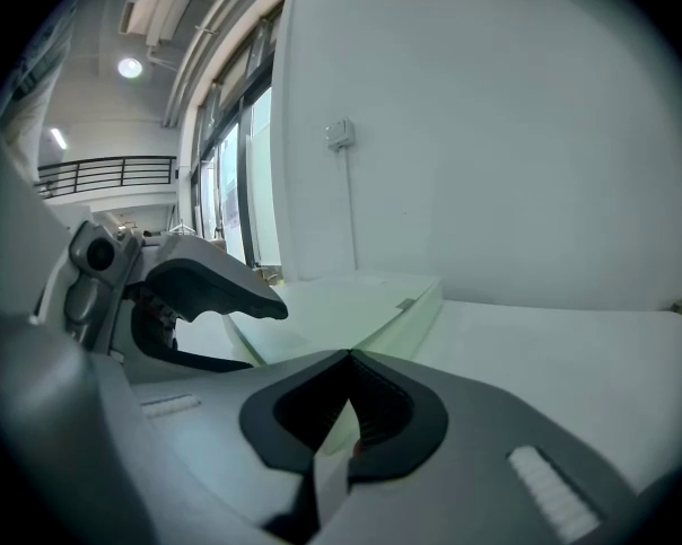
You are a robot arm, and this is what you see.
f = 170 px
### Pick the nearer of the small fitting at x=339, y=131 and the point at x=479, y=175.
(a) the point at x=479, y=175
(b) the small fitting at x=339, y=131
(a) the point at x=479, y=175

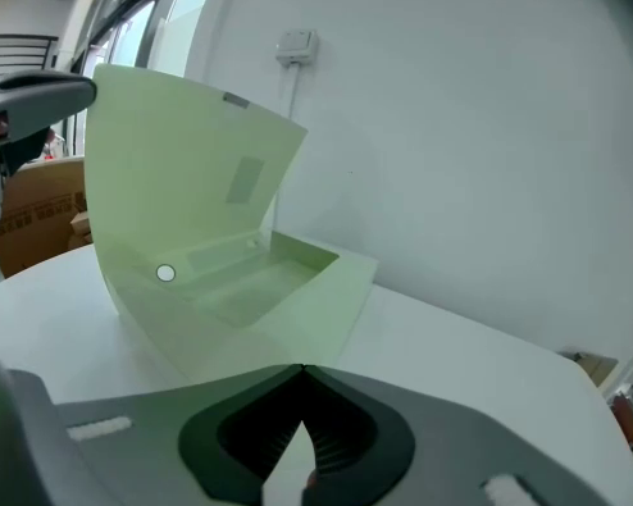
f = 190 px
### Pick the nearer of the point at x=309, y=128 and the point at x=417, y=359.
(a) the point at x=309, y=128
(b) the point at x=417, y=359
(b) the point at x=417, y=359

